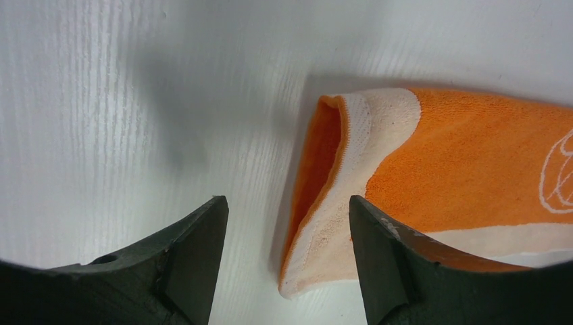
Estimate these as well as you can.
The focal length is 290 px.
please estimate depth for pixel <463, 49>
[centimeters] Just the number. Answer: 18.6
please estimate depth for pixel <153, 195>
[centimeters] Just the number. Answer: 16.1
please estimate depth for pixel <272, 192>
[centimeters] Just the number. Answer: 18.8
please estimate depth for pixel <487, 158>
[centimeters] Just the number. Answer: 23.4
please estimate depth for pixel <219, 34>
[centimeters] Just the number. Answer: 13.4
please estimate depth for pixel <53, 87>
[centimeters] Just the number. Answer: 12.2
